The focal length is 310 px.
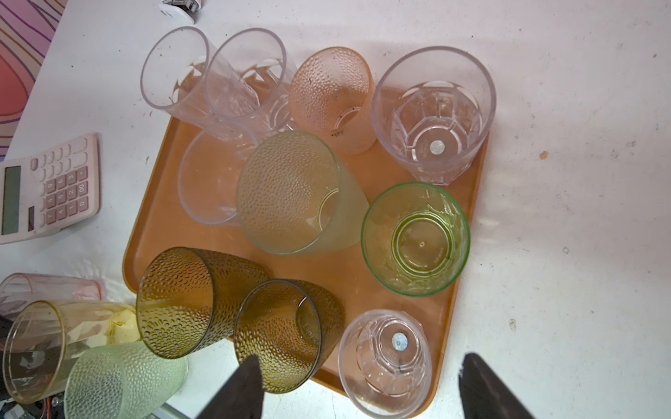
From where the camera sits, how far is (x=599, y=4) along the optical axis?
0.844 feet

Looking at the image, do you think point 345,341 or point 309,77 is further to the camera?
point 309,77

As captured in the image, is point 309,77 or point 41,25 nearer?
point 309,77

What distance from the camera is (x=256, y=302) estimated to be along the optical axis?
10.13 inches

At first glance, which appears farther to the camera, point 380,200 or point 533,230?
point 533,230

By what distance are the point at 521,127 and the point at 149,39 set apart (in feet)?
1.715

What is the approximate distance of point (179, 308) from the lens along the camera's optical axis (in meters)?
0.277

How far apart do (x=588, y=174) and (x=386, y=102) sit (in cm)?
17.8

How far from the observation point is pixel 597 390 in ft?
0.727

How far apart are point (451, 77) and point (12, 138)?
0.783 meters

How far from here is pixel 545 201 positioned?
0.251m

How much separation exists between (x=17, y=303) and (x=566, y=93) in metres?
0.594

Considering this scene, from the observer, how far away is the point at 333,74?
0.281m

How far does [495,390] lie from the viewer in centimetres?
7.4

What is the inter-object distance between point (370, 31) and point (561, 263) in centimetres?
28.8

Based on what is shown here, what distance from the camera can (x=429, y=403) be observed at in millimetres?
258

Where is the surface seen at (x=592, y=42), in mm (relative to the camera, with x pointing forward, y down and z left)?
(255, -139, -229)

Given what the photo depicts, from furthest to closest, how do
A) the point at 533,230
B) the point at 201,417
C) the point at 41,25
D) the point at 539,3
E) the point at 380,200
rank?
the point at 41,25, the point at 539,3, the point at 533,230, the point at 380,200, the point at 201,417

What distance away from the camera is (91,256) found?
0.443 m

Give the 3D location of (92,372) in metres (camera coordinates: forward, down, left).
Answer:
(0.301, 0.136, 0.216)

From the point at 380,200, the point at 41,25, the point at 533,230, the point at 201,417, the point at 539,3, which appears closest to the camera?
the point at 201,417

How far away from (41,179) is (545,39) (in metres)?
0.652

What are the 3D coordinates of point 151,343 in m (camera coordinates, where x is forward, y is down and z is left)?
(0.253, 0.095, 0.139)
